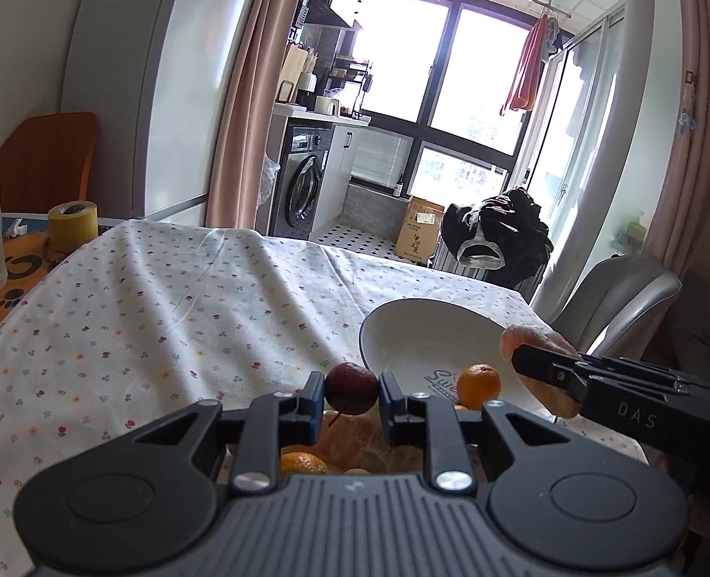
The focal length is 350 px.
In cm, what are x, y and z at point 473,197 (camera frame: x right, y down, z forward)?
(99.6, -77.1, 272.0)

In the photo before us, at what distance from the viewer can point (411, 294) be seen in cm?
48.6

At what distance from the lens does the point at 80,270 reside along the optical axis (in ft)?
1.017

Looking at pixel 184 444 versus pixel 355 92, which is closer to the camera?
pixel 184 444

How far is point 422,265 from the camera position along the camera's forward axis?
8.375 ft

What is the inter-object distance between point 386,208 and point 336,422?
8.795 ft

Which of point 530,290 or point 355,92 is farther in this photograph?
point 355,92

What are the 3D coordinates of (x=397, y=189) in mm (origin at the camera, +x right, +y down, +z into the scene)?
(356, -827, 2776)

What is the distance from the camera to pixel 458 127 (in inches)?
98.26

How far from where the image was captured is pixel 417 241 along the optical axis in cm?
252.8

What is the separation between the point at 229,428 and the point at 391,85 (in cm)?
302.9

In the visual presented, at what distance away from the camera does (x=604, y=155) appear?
3.233ft

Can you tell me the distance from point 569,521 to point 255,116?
4.332ft

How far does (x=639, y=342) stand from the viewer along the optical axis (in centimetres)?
95.9

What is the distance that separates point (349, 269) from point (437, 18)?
2848mm

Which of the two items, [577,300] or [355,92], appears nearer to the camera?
[577,300]

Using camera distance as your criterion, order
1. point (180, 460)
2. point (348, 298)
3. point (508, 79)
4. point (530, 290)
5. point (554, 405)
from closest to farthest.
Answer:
point (180, 460) → point (554, 405) → point (348, 298) → point (530, 290) → point (508, 79)

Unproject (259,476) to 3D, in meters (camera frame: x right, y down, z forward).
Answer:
(-0.019, 0.037, 0.060)

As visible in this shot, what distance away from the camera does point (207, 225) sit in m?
1.176

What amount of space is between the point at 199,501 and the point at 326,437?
18.7 centimetres

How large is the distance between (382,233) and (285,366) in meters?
2.648

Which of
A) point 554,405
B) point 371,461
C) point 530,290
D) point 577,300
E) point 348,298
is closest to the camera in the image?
point 554,405

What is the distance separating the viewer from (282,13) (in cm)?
93.3
